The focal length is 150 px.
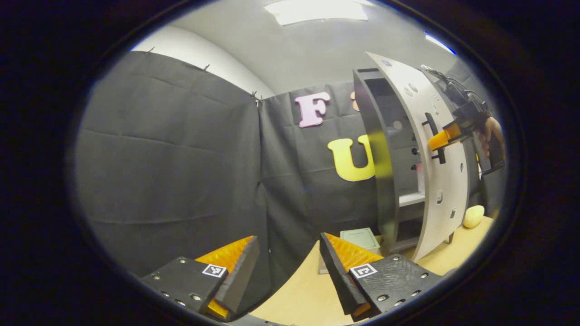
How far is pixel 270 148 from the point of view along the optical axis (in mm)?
1185

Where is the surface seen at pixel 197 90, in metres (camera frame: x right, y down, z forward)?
(-0.627, -0.579, 0.730)

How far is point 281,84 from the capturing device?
8.781ft

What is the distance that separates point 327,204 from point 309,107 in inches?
35.68

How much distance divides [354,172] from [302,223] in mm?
559

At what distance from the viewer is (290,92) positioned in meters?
1.275

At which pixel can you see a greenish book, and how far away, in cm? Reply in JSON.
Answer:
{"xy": [360, 237], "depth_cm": 61.1}

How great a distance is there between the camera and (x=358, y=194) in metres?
0.864

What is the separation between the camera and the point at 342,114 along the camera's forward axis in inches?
41.15

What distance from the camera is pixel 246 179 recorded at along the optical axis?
996 mm

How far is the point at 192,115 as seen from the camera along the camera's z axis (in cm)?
69.3

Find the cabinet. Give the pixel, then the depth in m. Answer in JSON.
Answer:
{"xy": [383, 149], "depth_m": 0.502}

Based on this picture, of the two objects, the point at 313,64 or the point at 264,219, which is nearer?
the point at 264,219

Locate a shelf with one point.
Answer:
(410, 198)

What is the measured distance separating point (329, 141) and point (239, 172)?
692 mm

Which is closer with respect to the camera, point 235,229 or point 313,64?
point 235,229

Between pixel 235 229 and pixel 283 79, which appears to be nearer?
pixel 235 229

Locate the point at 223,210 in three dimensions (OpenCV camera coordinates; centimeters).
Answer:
(-38.2, 30.6, 75.1)

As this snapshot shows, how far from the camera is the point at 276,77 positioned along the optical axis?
2431 mm

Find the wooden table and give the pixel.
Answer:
[308,290]

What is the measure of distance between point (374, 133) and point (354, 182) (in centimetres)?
42.5
